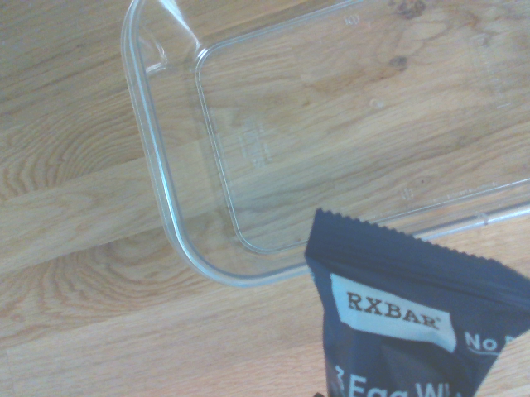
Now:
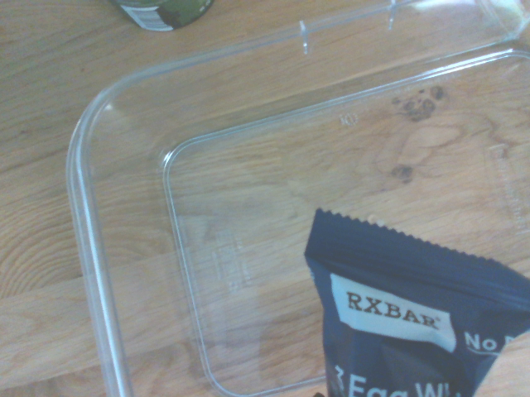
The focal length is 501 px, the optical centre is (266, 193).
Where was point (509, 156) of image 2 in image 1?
[490, 44]
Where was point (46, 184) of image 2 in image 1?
[99, 86]
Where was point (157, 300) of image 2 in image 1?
[194, 177]
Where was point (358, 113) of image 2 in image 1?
[359, 15]
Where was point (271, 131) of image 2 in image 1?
[285, 33]
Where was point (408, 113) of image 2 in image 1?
[402, 13]
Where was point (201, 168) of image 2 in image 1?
[227, 67]
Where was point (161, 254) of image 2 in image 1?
[196, 139]
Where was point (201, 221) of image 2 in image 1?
[229, 111]
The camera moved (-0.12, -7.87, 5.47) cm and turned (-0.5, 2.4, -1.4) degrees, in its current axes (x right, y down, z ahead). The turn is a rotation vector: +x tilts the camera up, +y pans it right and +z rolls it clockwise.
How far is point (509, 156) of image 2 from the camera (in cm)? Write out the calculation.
Match in image 1: (490, 44)
Lens distortion: small
Without the rotation = (490, 44) rotated by (0.5, -2.4, 1.4) degrees = (469, 47)
Parallax in y = 47 − 156 = -109 px
Pixels from centre = 47 − 193 = -146 px
Depth = (focal length × move down − pixels from centre × move ahead) / parallax = (501 × (-7.87) − (-146) × 5.47) / (-109) = (-3942.87 − (-798.62)) / (-109) = -3144.25 / (-109) = 28.8 cm
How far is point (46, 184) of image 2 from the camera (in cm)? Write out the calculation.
Match in image 1: (99, 86)
Lens distortion: small
Without the rotation = (99, 86) rotated by (0.5, -2.4, 1.4) degrees = (78, 75)
Parallax in y = 75 − 184 = -109 px
Pixels from centre = 75 − 193 = -118 px
Depth = (focal length × move down − pixels from centre × move ahead) / parallax = (501 × (-7.87) − (-118) × 5.47) / (-109) = (-3942.87 − (-645.46)) / (-109) = -3297.41 / (-109) = 30.3 cm
